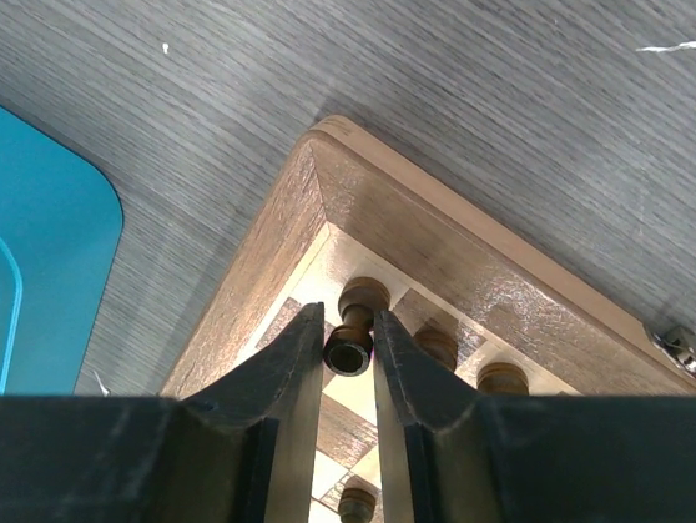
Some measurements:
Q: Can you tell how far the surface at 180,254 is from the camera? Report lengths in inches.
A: 8.1
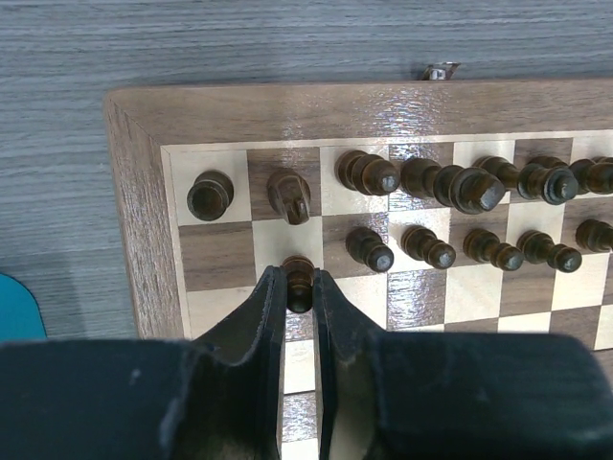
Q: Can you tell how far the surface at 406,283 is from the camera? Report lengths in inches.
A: 7.1
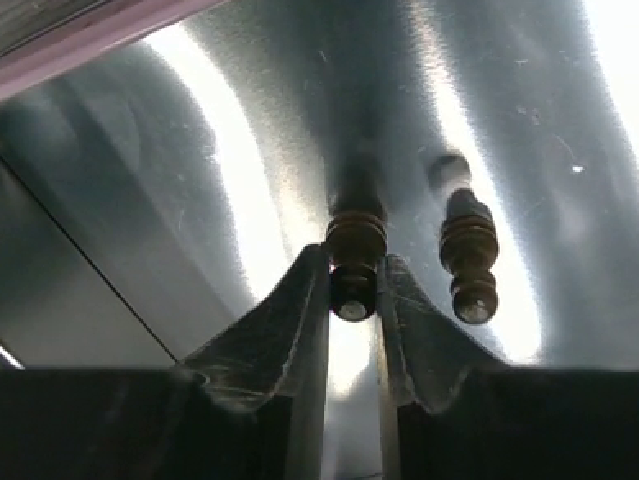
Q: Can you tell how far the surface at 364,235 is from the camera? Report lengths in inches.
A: 6.2
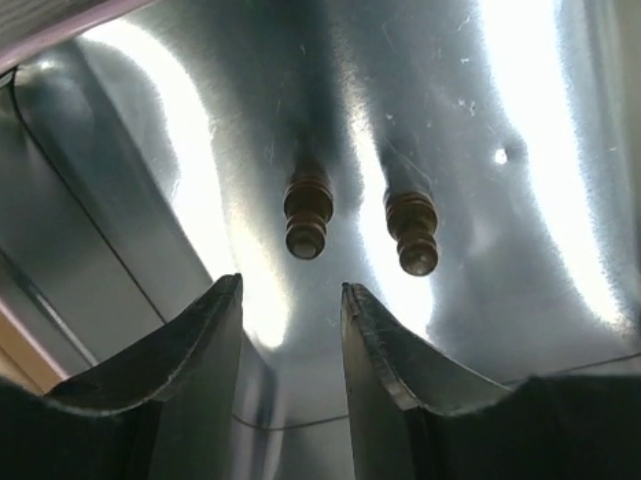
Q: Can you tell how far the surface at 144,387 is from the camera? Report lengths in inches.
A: 2.9
